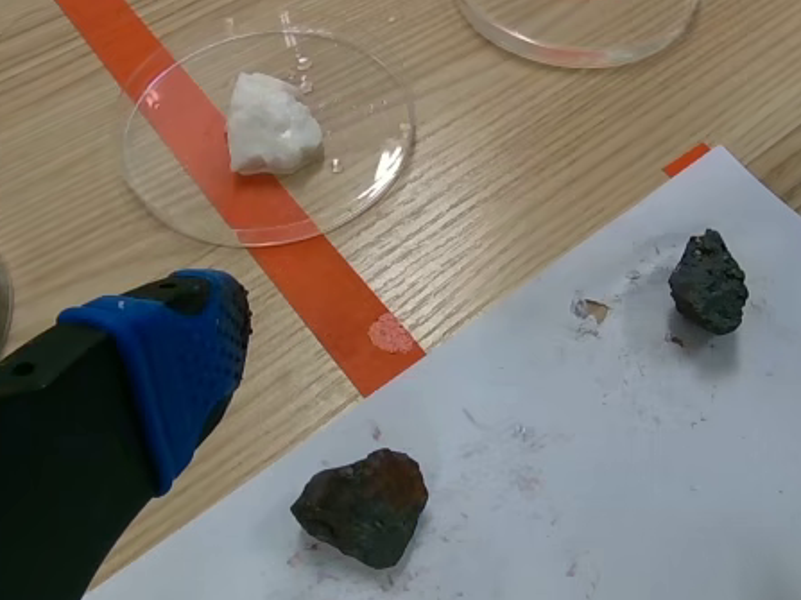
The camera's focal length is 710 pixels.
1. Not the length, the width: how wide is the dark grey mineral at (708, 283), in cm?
About 1.8cm.
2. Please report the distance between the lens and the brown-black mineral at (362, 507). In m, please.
About 0.148m.
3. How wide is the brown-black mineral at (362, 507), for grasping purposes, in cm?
Roughly 2.5cm.
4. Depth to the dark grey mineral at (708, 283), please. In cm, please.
Depth: 17.8cm.
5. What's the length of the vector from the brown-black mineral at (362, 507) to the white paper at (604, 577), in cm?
Somewhere around 5.7cm.
